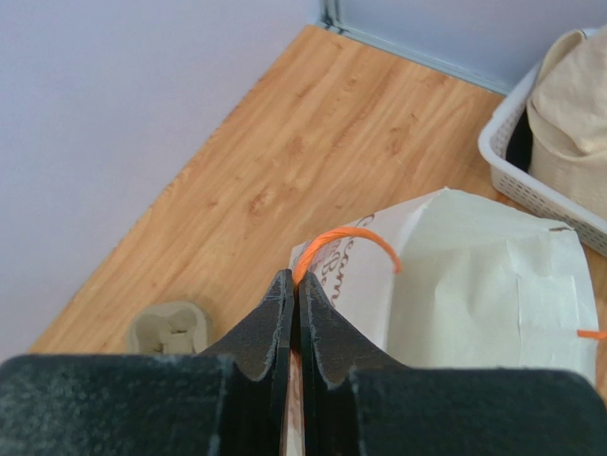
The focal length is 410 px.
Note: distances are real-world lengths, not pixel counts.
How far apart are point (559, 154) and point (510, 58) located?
0.296 metres

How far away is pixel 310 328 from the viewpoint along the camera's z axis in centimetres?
9.1

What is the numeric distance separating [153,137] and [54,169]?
0.485ft

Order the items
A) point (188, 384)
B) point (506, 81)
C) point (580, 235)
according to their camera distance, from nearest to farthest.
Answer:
1. point (188, 384)
2. point (580, 235)
3. point (506, 81)

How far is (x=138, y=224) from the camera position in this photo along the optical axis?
2.114 ft

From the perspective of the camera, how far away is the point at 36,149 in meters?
0.456

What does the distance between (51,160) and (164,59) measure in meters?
0.195

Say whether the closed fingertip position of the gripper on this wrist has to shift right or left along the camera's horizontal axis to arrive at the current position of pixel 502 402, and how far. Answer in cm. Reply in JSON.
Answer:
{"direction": "right", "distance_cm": 1.8}

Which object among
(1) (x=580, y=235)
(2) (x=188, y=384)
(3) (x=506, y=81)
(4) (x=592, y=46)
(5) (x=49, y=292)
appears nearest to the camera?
(2) (x=188, y=384)

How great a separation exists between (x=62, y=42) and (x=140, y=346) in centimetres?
35.5

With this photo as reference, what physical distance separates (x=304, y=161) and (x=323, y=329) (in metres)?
0.576

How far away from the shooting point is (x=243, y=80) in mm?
703

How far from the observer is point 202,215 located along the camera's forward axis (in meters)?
0.636

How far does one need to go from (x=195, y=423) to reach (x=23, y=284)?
2.006ft

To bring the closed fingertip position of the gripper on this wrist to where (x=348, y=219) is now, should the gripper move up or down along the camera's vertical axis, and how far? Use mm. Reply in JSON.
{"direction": "up", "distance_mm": 33}

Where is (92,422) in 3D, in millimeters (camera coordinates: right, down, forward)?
(-15, 14, 29)

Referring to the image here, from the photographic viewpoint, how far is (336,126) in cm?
67.3

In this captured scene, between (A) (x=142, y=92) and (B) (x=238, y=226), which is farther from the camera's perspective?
(B) (x=238, y=226)

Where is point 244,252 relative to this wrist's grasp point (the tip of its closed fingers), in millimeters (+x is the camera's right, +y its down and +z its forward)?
(-84, 15, 452)

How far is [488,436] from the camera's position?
2.9 cm

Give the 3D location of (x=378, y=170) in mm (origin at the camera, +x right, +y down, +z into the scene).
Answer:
(114, -88, 629)

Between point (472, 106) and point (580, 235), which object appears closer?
point (580, 235)

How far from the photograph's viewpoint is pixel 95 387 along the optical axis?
31 mm

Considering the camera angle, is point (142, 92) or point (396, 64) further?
point (396, 64)

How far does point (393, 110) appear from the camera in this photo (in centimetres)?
67.3

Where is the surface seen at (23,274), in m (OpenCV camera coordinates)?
(-0.359, 0.059, 0.515)

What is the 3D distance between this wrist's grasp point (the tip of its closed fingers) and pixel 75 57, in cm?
43.9
